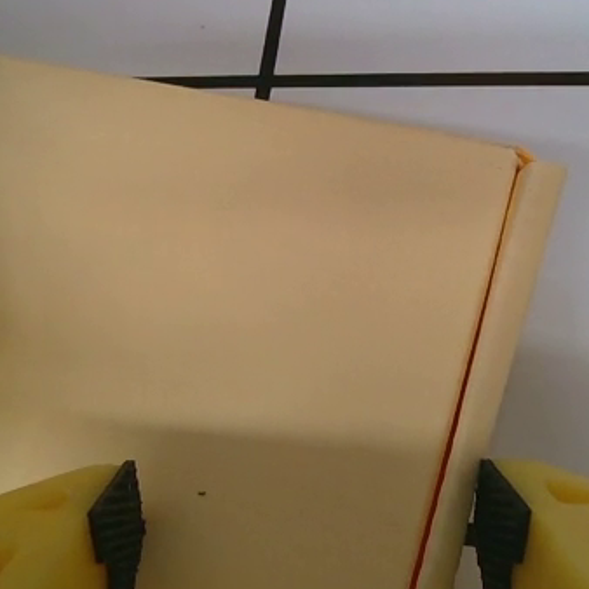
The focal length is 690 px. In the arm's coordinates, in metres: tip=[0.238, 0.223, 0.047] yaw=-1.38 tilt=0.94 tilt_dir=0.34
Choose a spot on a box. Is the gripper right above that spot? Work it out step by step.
Box: at (189, 309)
Where the gripper would land: (312, 502)
Offset right in the picture ≈ -0.019 m
Offset up in the picture ≈ 0.030 m
Picture right, in the arm's axes = (cos(yaw), sin(yaw)) = (cos(-1.38), sin(-1.38)) = (0.190, -0.982)
Picture up, in the arm's axes = (-sin(yaw), cos(yaw)) = (0.982, 0.190)
Move = offset right × picture right + offset up × picture up = -0.019 × (0.190, -0.982) + 0.030 × (0.982, 0.190) = (0.026, 0.024) m
Goal = tip + move = (0.238, 0.223) + (0.026, 0.024) = (0.264, 0.247) m
Length of the move = √(0.026² + 0.024²) = 0.035 m
Lined up (within 0.02 m)? 0.035 ≥ 0.02, so no
